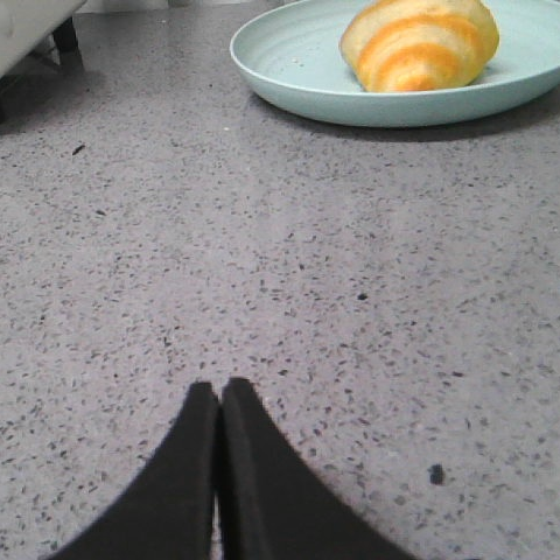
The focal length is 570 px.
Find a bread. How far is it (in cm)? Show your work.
Pixel: (420, 40)
Opposite edges: (340, 46), (497, 46)
Size in the image = 497 - 340 = 157 px
True size ≈ 8.5 cm
Distance from the camera = focal length · true size / size in the image = 570 · 8.5 / 157 = 30.9 cm
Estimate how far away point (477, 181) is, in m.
0.25
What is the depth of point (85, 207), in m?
0.27
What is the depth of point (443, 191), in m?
0.25
